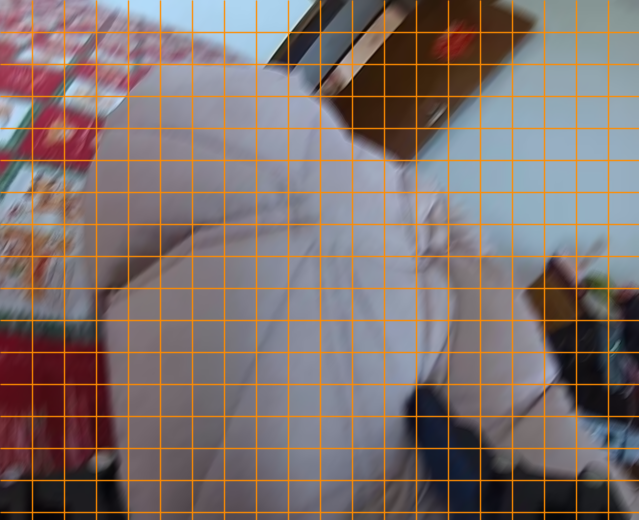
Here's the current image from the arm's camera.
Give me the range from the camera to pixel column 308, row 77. From the lens, pixel column 308, row 77 is about 3.78 metres away.
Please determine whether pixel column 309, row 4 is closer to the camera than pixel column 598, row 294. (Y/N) N
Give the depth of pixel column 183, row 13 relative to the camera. The camera is separated from pixel column 183, row 13 by 1.49 metres.
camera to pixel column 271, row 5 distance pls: The scene depth at pixel column 271, row 5 is 1.69 metres.
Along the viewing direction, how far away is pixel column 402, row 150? Seen from the camera, pixel column 402, row 150 lies at a depth of 2.15 metres.
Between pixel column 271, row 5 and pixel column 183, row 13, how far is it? From pixel column 183, row 13 to pixel column 271, row 5 it is 0.54 metres.
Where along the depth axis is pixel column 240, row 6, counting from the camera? The estimated depth of pixel column 240, row 6 from the camera is 1.62 metres.
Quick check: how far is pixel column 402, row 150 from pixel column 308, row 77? The actual distance between pixel column 402, row 150 and pixel column 308, row 77 is close to 2.32 metres.
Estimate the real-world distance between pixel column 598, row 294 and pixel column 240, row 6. Pixel column 598, row 294 and pixel column 240, row 6 are 2.39 metres apart.
